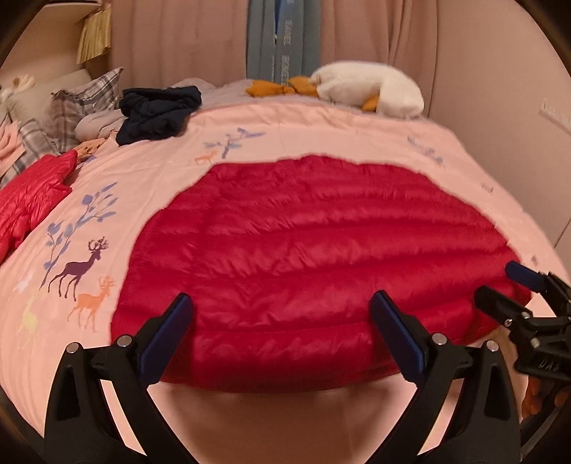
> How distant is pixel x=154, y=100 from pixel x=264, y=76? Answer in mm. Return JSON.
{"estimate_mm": 853}
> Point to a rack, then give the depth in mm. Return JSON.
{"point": null, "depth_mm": null}
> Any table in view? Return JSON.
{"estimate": false}
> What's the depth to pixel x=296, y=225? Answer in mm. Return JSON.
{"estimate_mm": 157}
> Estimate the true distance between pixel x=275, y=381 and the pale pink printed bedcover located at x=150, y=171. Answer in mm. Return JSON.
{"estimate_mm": 462}
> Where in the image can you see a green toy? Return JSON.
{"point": null}
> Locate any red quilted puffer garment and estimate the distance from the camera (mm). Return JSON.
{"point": [314, 257], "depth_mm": 136}
